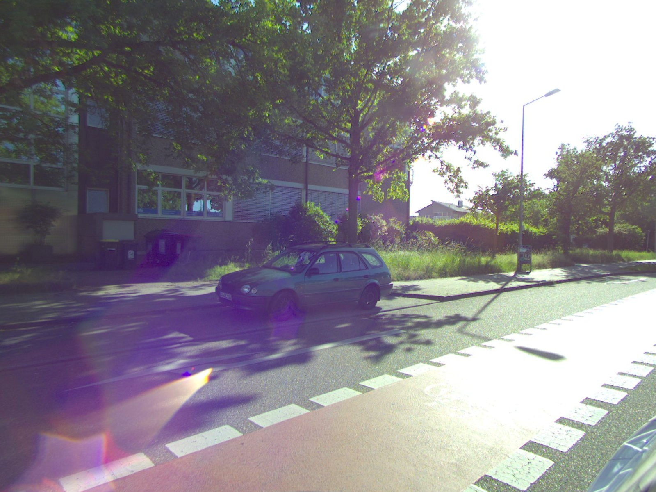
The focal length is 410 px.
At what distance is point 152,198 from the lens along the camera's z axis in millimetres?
23729

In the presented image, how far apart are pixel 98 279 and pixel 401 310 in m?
8.38

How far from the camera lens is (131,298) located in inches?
340

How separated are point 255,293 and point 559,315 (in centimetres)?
639

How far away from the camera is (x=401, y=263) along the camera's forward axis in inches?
637

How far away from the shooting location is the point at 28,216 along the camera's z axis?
13.6 m

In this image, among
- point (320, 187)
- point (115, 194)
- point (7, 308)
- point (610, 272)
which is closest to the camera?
point (7, 308)

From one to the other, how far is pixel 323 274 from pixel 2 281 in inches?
275

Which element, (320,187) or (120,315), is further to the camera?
(320,187)

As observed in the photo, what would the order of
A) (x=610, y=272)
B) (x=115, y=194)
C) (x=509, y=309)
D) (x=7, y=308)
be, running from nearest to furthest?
(x=7, y=308) → (x=509, y=309) → (x=115, y=194) → (x=610, y=272)

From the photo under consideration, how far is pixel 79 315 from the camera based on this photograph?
6.96 metres

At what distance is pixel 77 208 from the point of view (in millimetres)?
16887

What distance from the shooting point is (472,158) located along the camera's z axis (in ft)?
53.8

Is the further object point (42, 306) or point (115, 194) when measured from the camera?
point (115, 194)

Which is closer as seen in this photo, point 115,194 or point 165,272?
point 165,272

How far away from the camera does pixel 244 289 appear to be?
754cm

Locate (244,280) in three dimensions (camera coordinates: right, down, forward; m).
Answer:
(-1.58, 0.63, 7.59)

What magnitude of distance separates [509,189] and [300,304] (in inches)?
763

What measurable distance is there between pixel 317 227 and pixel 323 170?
8.76 metres

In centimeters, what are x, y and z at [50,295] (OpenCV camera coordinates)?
(-596, 102, 849)

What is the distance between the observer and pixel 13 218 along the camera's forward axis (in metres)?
15.2

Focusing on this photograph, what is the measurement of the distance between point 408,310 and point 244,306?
153 inches

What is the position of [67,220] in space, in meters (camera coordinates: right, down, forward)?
(-10.80, -1.02, 16.41)
